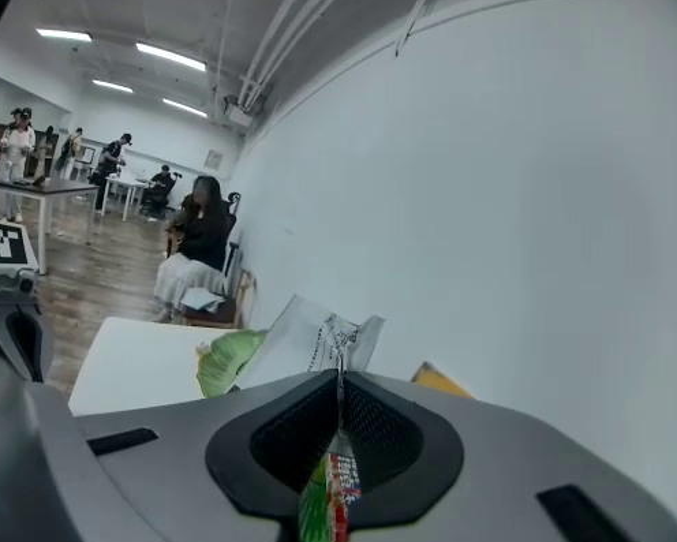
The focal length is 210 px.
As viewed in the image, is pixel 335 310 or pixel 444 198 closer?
pixel 444 198

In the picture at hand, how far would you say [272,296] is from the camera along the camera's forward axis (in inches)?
40.83

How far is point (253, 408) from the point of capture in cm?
6.5

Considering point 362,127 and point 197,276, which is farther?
point 197,276

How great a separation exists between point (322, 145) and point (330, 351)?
1115mm

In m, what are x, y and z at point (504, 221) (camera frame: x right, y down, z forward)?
(0.298, -0.088, 0.307)

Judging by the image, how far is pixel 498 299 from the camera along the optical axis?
11.54 inches

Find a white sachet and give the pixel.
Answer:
(313,335)

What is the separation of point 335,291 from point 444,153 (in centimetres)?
49.0

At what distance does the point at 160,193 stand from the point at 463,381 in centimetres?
599.4

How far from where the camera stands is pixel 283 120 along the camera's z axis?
1884 millimetres

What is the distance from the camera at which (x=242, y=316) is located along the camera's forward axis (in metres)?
1.307

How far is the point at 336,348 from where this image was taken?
0.399 feet

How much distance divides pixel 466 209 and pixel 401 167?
244mm

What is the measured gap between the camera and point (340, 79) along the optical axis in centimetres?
103.6

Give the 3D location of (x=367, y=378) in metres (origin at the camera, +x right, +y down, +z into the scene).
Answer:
(0.015, 0.054, 0.097)

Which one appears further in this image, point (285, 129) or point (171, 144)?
point (171, 144)

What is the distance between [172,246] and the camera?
61.57 inches
